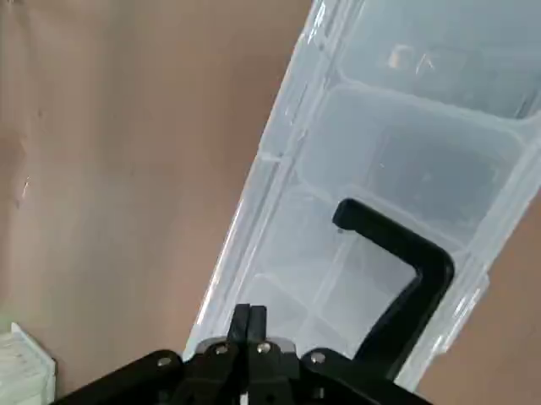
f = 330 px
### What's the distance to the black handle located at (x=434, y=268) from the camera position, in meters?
Estimated at 0.150 meters.

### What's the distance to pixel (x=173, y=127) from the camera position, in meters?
Estimated at 0.393 meters.

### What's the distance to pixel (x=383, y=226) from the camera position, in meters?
Estimated at 0.182 meters.

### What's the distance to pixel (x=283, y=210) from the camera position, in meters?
Estimated at 0.266 meters.

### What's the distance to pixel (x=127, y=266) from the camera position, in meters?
Estimated at 0.450 meters.

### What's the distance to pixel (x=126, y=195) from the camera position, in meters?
Estimated at 0.455 meters.

